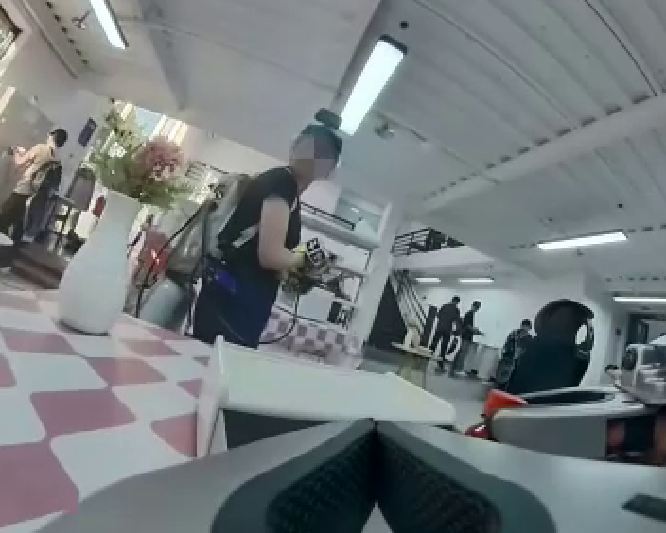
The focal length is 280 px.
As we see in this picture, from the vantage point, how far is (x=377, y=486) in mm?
90

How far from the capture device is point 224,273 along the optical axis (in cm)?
94.6

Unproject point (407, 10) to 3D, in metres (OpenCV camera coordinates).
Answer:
(0.445, -1.785, 1.539)

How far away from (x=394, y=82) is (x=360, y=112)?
44.1cm

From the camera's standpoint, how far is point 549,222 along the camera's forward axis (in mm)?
3327

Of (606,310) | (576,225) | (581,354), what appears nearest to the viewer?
(581,354)

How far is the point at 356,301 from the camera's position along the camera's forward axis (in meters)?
4.00

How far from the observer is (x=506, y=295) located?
16.524 ft

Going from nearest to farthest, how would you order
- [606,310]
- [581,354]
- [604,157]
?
[581,354] → [604,157] → [606,310]

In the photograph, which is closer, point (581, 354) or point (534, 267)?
point (581, 354)

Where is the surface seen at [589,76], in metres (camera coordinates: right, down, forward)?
(1.751, -1.393, 1.304)

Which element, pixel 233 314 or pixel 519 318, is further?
pixel 519 318

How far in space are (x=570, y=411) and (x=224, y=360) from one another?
28.6cm

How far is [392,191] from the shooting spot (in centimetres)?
428.0

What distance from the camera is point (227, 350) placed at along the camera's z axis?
0.991ft

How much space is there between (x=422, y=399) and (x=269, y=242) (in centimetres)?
74.1

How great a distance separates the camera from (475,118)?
7.456ft

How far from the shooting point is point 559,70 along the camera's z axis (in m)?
1.41

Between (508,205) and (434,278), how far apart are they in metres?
2.53

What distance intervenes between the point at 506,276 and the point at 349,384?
5.96 m

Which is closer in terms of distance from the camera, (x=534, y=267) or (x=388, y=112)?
(x=388, y=112)

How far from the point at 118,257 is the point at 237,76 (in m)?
3.33

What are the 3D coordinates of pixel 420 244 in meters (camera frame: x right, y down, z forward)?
(1.706, -0.432, 5.364)
